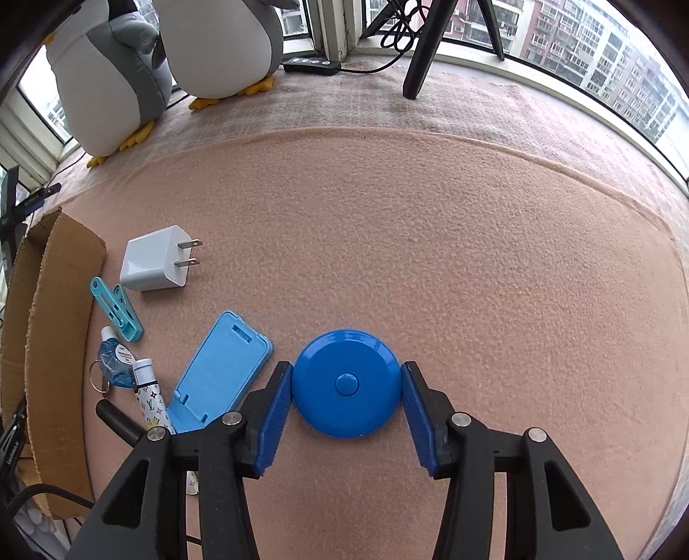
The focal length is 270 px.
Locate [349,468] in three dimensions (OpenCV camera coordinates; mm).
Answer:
(2, 87, 113)

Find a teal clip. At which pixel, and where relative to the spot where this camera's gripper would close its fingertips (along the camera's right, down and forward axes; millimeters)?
(116,308), offset (-156, -27, 2)

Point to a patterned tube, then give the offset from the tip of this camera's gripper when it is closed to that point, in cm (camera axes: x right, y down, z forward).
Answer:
(149,400), offset (-10.6, 2.0, -2.3)

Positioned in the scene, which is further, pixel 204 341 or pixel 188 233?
pixel 188 233

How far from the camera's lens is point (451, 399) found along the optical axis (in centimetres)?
12.1

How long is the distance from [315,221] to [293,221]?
0.044 ft

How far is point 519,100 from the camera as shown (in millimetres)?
201

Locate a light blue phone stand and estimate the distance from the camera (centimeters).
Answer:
(219,370), 12.8 centimeters

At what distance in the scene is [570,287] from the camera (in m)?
0.13

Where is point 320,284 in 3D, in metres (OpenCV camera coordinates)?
(-0.013, -0.005, 0.143)

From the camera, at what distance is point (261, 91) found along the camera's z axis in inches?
8.49

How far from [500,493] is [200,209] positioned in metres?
0.27

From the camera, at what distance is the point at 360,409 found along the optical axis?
0.347 ft

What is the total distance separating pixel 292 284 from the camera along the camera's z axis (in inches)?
5.67

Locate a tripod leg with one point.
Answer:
[426, 51]

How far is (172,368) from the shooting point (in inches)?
5.26

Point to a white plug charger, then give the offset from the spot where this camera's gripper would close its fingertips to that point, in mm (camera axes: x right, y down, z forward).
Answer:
(152,260), offset (-118, -57, 1)

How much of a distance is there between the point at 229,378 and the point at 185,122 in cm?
28.0

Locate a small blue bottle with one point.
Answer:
(113, 359)

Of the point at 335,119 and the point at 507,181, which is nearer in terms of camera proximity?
the point at 507,181

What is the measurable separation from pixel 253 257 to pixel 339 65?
0.806ft

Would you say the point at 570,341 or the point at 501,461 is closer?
the point at 501,461

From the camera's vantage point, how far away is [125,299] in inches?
5.68
